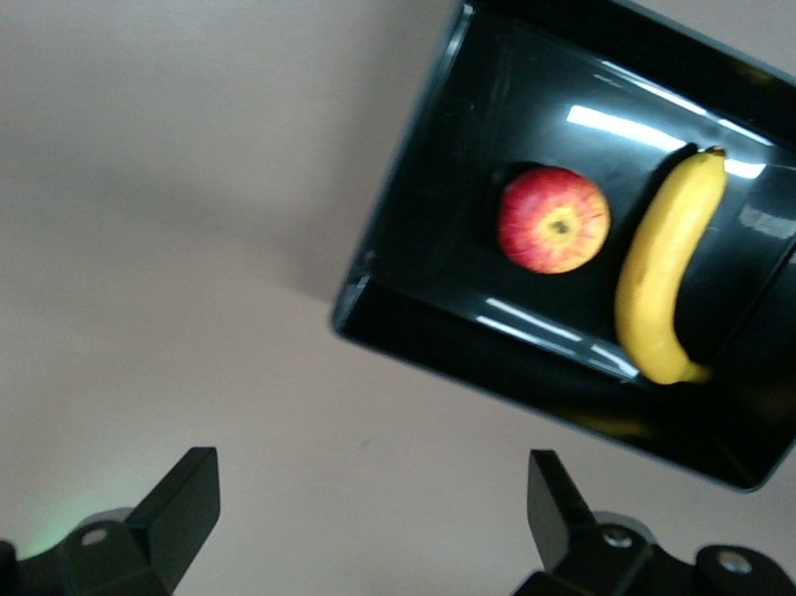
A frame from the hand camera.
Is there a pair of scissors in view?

No, there isn't.

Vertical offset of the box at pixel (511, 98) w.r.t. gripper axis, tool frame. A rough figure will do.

Should be 174 millimeters up.

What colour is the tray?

The tray is black.

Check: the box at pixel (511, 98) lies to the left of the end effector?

no

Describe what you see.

A red and yellow apple and a yellow banana lie in a shiny black tray on a pale surface, with two dark gripper fingers at the bottom of the view.

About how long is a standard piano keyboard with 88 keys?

About 1.2 metres.

